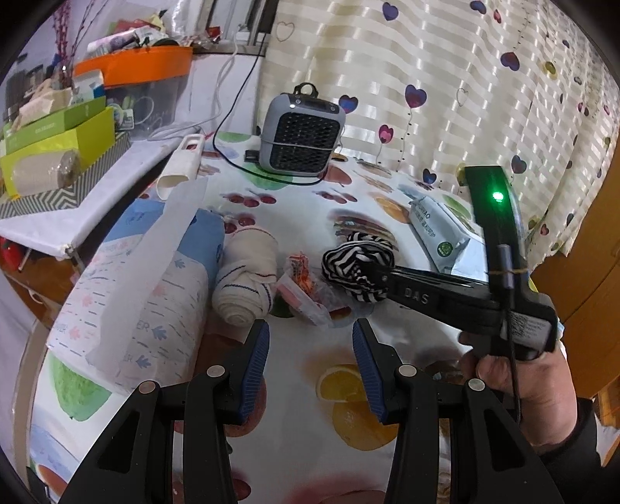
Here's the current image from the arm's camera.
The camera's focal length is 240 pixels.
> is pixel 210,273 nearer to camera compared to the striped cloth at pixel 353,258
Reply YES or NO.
YES
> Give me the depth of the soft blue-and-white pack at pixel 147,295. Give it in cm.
~8.4 cm
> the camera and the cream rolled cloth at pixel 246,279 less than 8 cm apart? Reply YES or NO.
NO
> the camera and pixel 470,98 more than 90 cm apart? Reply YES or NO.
NO
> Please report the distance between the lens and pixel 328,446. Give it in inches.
~5.2 in
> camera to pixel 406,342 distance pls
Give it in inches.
~8.2 in
